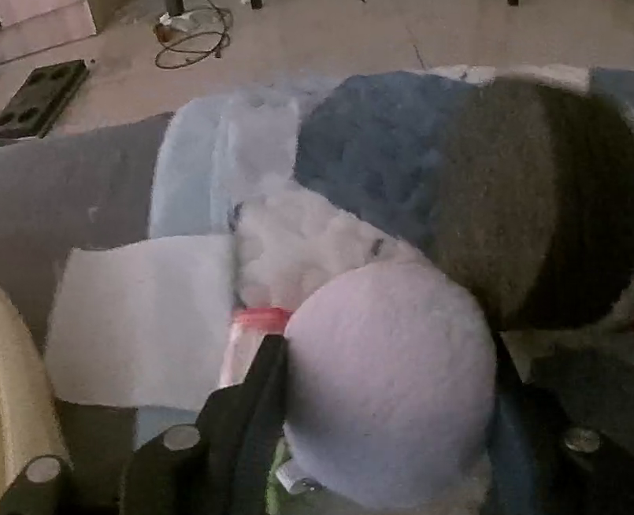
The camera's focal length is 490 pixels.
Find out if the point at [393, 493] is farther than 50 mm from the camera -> yes
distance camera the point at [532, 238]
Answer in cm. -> 9.2 cm
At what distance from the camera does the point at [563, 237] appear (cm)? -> 8.6 cm
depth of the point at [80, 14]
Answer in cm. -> 130.7 cm
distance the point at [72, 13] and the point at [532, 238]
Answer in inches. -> 66.0 in
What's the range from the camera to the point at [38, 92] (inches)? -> 43.2 in
